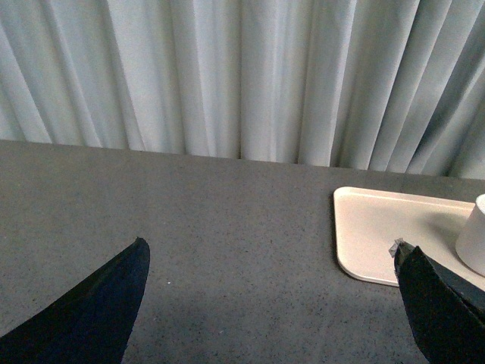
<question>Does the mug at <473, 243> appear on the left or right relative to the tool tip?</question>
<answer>Right.</answer>
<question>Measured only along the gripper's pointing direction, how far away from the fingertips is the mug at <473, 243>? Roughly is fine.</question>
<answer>Approx. 9 inches.</answer>
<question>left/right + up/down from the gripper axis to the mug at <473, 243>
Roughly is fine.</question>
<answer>Right by 12 inches, then down by 8 inches.</answer>
